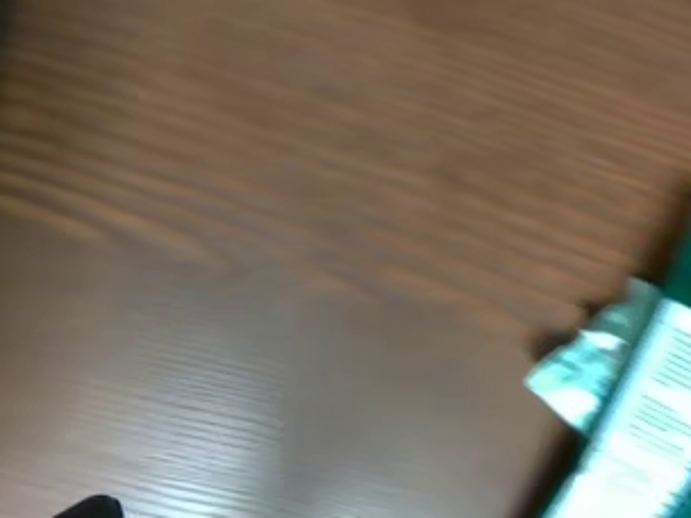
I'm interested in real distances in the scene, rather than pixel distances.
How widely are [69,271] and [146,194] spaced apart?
0.177 ft

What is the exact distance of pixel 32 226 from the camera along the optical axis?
0.378 meters

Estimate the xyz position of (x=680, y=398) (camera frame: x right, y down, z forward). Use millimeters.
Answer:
(163, 68, 341)

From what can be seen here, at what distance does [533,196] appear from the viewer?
0.378 metres

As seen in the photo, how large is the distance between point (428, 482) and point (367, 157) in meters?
0.175

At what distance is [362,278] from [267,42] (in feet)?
0.413

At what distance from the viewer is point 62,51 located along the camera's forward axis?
1.220 ft

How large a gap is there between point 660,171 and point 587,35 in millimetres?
81

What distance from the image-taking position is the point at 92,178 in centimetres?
37.7

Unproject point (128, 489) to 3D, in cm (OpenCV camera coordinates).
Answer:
(-11.0, 11.8, 38.9)

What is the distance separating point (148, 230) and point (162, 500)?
0.139 m

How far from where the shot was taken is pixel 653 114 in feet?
1.233

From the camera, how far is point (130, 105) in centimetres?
37.4

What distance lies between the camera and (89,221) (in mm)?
378

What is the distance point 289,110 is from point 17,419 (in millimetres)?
206

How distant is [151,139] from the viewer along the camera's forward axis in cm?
37.5

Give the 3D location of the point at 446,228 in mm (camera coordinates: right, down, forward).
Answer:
(53, -16, 380)

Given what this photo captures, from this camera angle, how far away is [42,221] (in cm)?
37.8
